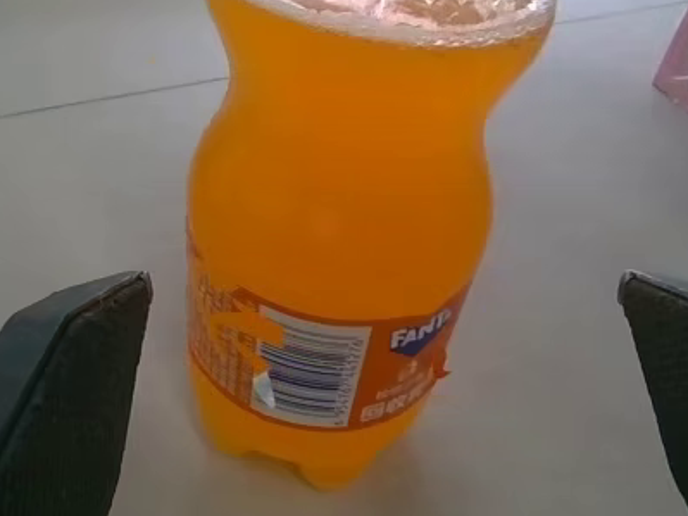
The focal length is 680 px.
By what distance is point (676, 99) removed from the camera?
0.359 metres

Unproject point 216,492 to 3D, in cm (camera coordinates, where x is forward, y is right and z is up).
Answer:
(15.8, -3.0, -5.5)

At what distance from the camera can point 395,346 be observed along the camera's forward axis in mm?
127

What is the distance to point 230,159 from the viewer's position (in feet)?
0.386

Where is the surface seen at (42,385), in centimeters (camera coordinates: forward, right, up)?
(6.5, -2.9, -1.2)

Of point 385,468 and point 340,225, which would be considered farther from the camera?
point 385,468

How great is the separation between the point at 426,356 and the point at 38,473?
0.087 m

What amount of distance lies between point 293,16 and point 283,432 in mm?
84

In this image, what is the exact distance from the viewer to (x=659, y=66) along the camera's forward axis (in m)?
0.392

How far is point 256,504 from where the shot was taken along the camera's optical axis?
0.157 metres

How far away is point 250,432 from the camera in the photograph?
0.146m

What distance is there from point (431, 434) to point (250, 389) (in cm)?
6.1

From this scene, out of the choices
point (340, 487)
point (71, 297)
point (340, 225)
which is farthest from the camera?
point (340, 487)

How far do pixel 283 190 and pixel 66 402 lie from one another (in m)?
0.055

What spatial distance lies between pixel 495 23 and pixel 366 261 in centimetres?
4.3

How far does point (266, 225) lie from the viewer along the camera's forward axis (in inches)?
4.54

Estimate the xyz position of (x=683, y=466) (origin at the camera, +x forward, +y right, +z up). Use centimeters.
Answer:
(8.7, 4.3, -2.7)

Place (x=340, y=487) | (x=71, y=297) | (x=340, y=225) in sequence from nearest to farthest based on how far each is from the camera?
(x=71, y=297) → (x=340, y=225) → (x=340, y=487)

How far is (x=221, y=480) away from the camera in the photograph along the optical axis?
16.1 cm

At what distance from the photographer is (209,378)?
145mm

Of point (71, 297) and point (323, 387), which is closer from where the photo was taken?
point (71, 297)

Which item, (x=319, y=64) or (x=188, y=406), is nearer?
(x=319, y=64)

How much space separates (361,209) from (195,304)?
4.6 cm
